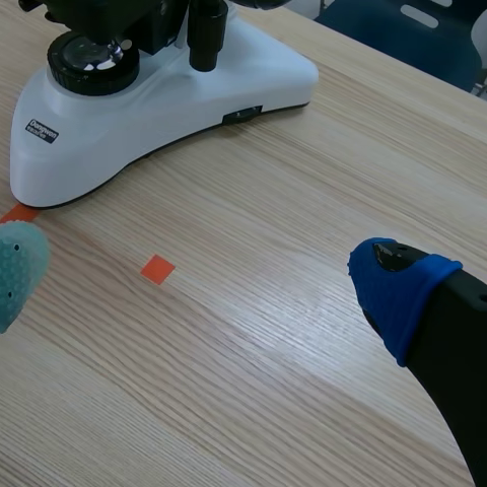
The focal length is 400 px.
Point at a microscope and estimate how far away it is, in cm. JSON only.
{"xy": [143, 75], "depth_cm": 29.8}
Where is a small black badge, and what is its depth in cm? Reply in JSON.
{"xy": [35, 127], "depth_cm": 28.2}
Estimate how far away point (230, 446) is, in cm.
25.1
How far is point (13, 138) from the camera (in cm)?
28.6
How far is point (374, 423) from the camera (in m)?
0.270
